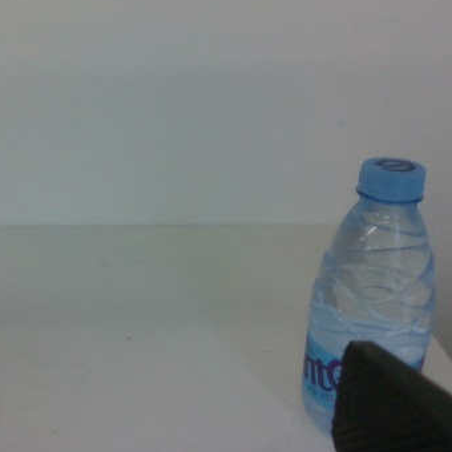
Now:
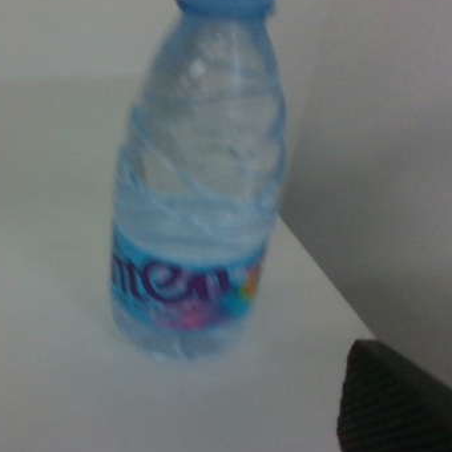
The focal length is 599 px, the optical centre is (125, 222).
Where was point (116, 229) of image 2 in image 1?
[310, 337]
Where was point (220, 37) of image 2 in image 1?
[386, 214]
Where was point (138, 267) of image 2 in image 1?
[326, 365]
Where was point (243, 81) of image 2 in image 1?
[402, 243]
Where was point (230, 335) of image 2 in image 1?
hidden
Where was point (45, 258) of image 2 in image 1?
[251, 359]
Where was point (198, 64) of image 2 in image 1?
[371, 230]
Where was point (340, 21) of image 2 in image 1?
out of view
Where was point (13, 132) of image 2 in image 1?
[224, 261]
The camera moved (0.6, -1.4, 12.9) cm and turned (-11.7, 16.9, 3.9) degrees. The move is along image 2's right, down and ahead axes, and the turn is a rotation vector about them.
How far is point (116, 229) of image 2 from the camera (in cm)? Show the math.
Match in image 1: (310, 337)
Lens distortion: small
Without the rotation = (310, 337) rotated by (11.7, -16.9, -3.9) degrees = (129, 204)
Disparity in y = 204 − 229 = -25 px
Pixels from centre = 204 − 222 = -18 px
Depth = (focal length × move down − pixels from centre × move ahead) ÷ disparity = (599 × (-1.4) − (-18) × 12.9) ÷ (-25) = (-838.6 − (-232.2)) ÷ (-25) = -606.4 ÷ (-25) = 24.3 cm
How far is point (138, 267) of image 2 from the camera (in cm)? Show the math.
Match in image 1: (326, 365)
Lens distortion: small
Without the rotation = (326, 365) rotated by (11.7, -16.9, -3.9) degrees = (144, 228)
Disparity in y = 228 − 267 = -39 px
Pixels from centre = 228 − 222 = 6 px
Depth = (focal length × move down − pixels from centre × move ahead) ÷ disparity = (599 × (-1.4) − 6 × 12.9) ÷ (-39) = (-838.6 − 77.4) ÷ (-39) = -916 ÷ (-39) = 23.5 cm
